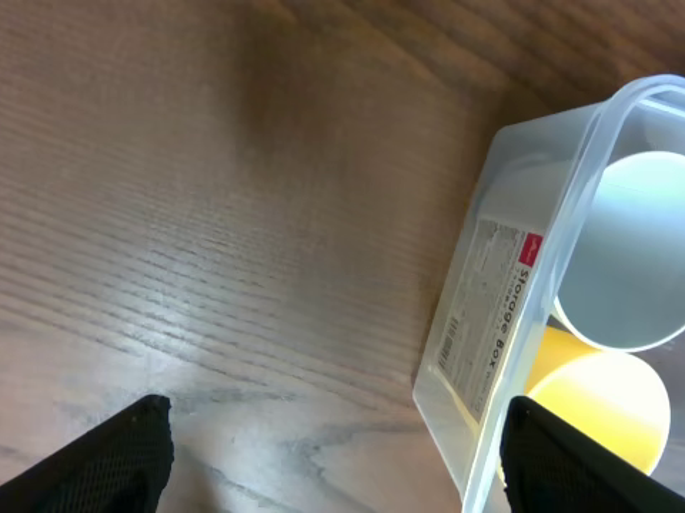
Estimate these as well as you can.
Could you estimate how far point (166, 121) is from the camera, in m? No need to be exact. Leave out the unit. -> 0.21
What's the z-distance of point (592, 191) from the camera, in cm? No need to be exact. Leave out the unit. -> 16
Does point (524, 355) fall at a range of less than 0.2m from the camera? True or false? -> true
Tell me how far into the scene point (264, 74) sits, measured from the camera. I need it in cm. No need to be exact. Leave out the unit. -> 22
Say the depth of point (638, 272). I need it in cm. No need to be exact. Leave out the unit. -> 21
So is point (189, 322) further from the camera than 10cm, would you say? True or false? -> true
